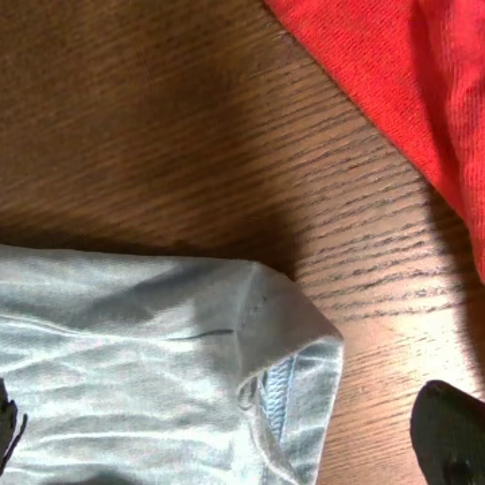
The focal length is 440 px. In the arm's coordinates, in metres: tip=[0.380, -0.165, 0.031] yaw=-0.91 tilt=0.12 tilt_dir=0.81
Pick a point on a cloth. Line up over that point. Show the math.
Cloth: pixel (163, 356)
Where the gripper would land: (214, 317)
Offset right in the picture ~ -0.015 m
Offset up in the picture ~ -0.013 m
Picture right, in the arm's axes = (cos(yaw), sin(yaw)) = (cos(-0.91), sin(-0.91)) = (0.614, -0.790)
Picture up, in the arm's axes = (-sin(yaw), cos(yaw)) = (0.790, 0.614)
Move = offset right * picture right + offset up * picture up = -0.015 * (0.614, -0.790) + (-0.013) * (0.790, 0.614) = (-0.019, 0.004) m
Goal = tip + move = (0.380, -0.165) + (-0.019, 0.004) = (0.361, -0.161) m
Length of the move = sqrt((-0.019)**2 + 0.004**2) = 0.019 m
Already lined up (within 0.02 m)? 0.019 < 0.02, so yes
